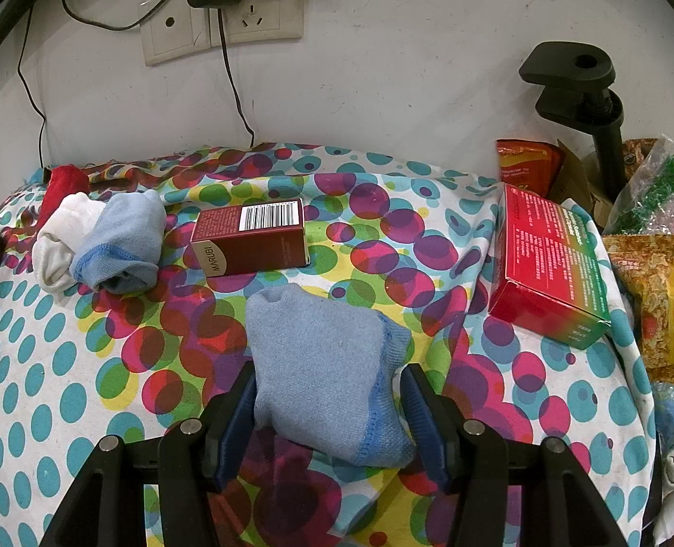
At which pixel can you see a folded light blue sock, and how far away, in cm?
(325, 353), 9.5 cm

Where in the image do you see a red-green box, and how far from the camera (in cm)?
(550, 272), 12.9 cm

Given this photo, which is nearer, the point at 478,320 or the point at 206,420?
the point at 206,420

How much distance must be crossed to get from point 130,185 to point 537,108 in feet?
1.25

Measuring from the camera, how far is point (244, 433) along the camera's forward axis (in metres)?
0.08

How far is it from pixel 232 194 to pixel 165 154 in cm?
17.9

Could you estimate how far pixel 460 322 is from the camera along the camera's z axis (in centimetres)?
12.5

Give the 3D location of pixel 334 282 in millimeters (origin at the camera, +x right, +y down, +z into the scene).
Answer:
(-1, 5, 161)

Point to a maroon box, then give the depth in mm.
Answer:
(253, 238), 147 mm

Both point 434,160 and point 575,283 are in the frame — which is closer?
point 575,283

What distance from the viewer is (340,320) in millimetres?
104

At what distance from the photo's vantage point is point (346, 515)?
0.07 m

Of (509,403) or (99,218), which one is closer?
(509,403)

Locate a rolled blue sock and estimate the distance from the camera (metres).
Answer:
(123, 243), 0.128 metres

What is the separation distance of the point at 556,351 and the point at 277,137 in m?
0.29

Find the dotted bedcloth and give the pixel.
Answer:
(47,377)

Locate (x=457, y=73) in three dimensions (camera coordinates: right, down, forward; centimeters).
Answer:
(10.3, -17.4, 19.5)

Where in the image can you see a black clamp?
(574, 85)

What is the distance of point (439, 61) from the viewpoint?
0.19 m

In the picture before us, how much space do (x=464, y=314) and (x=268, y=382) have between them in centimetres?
9.2

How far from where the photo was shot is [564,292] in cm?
12.0

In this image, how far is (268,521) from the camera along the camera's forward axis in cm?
7.9

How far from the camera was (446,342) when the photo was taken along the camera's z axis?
117 millimetres
